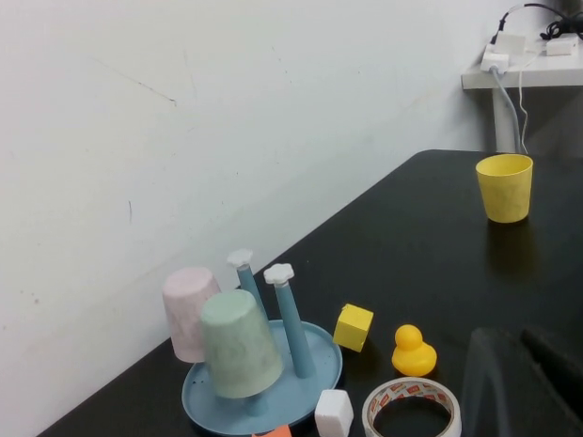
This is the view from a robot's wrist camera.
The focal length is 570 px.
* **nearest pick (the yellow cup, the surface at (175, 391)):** the surface at (175, 391)
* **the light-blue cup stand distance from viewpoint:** 68.0 cm
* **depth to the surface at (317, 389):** 61.3 cm
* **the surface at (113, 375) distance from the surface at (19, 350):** 13.5 cm
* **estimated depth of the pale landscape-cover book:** not found
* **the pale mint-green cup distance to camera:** 52.9 cm
